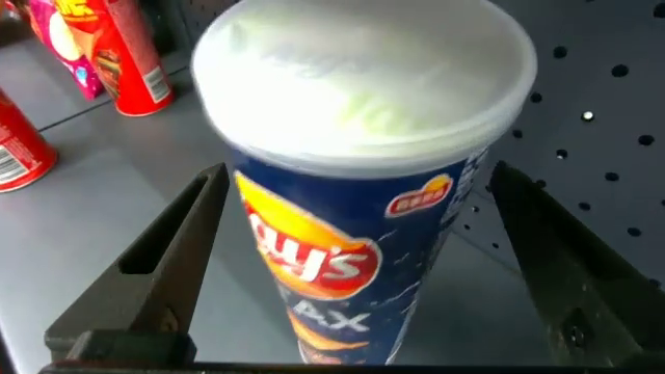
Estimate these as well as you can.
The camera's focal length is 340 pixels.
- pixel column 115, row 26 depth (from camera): 12.3 inches
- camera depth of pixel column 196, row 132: 14.6 inches
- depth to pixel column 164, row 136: 14.4 inches
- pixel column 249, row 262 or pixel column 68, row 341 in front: pixel column 68, row 341
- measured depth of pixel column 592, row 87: 6.8 inches
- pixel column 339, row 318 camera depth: 4.3 inches
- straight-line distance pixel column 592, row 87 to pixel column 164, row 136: 14.4 inches
